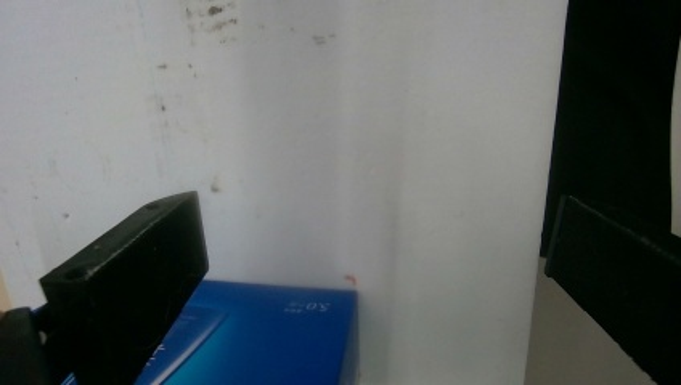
Prompt: Please report the distance between the lens and the spot at column 357, row 294.
Response: The depth is 0.295m.

Prompt: At which pixel can you see the blue box, and how far away, in m?
Response: column 265, row 337, 0.236m

